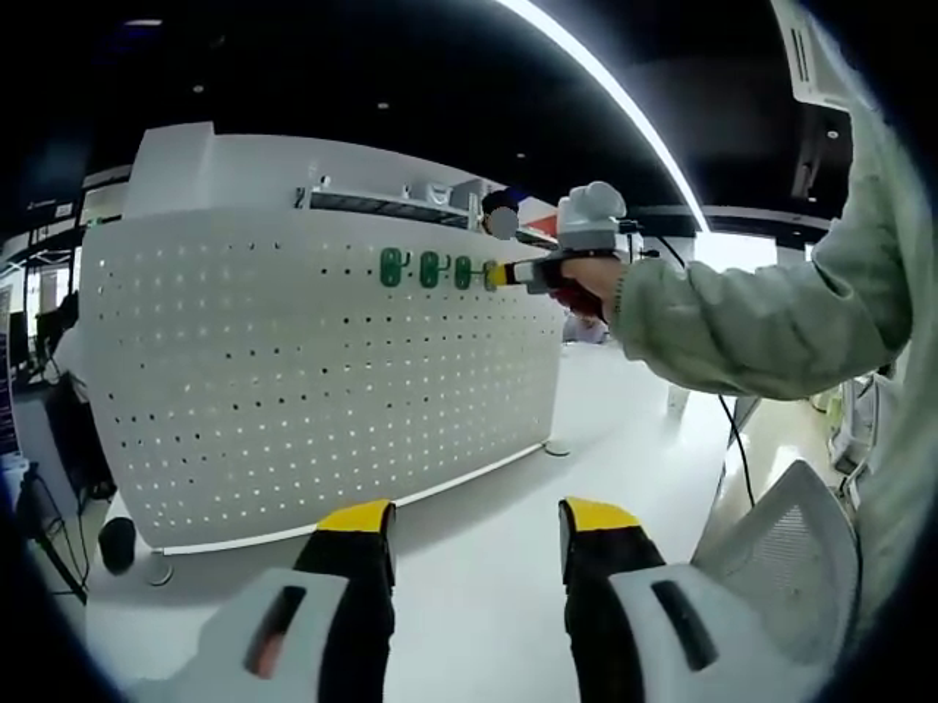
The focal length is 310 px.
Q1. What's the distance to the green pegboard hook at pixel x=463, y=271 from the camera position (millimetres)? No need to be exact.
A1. 391 millimetres.

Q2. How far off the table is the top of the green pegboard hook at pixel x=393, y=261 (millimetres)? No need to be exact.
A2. 328 millimetres.

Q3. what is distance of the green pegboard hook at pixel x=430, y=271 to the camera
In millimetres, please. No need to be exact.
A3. 359 millimetres.

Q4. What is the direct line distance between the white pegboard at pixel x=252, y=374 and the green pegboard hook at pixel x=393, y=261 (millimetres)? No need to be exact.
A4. 193 millimetres.

